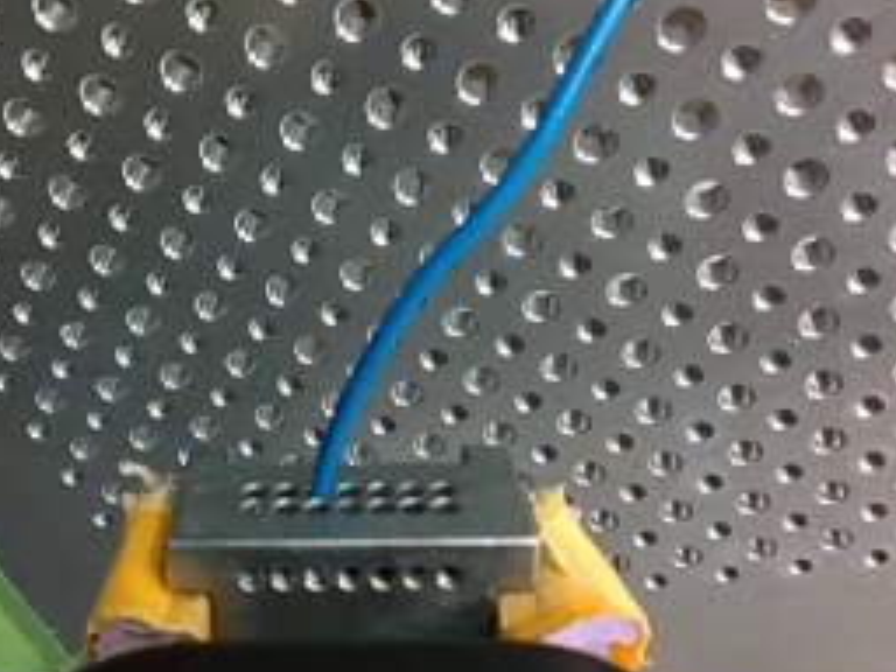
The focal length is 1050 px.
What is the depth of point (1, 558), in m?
0.357
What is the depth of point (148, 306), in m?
0.273
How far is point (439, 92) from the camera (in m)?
0.223
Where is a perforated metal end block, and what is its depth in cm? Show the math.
Location: (383, 561)
Endpoints: (168, 553), (535, 540)
Apparent size = √((535 − 168)² + (553 − 540)²) = 367 px
Real size ≈ 3.7 cm
Distance = focal length × real size ÷ apparent size = 1050 × 3.7 ÷ 367 = 10.6 cm
